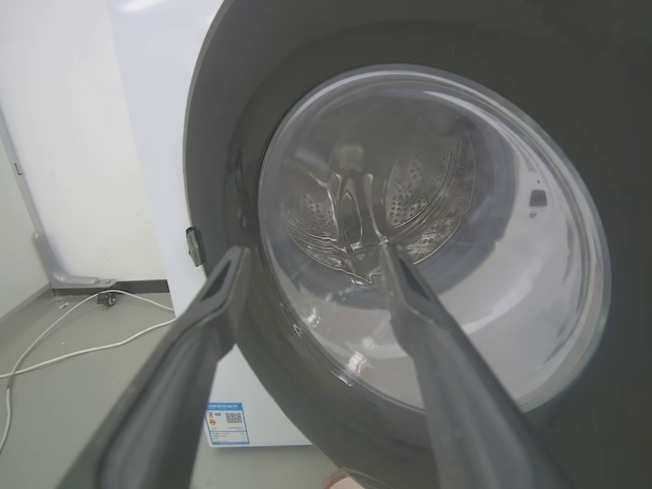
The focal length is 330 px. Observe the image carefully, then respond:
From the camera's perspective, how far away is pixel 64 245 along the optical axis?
3.479ft

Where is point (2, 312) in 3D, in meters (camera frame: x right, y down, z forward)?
(-0.934, 0.196, 0.916)

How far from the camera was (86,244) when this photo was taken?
3.485 ft

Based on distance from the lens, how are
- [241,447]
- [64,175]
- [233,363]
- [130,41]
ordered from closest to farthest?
[130,41]
[233,363]
[241,447]
[64,175]

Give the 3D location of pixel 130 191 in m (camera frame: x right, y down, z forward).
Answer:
(-0.595, -0.162, 0.993)

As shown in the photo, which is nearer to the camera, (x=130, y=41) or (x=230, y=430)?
(x=130, y=41)

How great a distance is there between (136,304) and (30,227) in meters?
0.401

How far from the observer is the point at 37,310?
1046 mm

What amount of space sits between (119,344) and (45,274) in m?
0.421

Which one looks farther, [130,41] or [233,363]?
[233,363]

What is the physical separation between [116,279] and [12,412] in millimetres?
481

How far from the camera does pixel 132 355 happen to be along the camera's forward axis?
2.860ft

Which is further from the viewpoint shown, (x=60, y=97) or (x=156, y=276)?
(x=156, y=276)

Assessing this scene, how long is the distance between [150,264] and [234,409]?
722 mm

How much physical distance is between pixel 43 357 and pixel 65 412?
25.4 cm

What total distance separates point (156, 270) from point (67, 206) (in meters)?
0.332

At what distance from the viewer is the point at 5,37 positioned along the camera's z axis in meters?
0.797

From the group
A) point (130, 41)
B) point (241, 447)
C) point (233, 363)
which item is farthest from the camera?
point (241, 447)

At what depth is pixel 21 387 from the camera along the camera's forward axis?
78.7 centimetres

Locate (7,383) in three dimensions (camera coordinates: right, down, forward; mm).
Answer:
(-799, 350, 793)

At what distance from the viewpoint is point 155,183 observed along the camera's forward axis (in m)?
0.400

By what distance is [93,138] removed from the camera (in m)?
0.921

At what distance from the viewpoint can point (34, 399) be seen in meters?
0.753
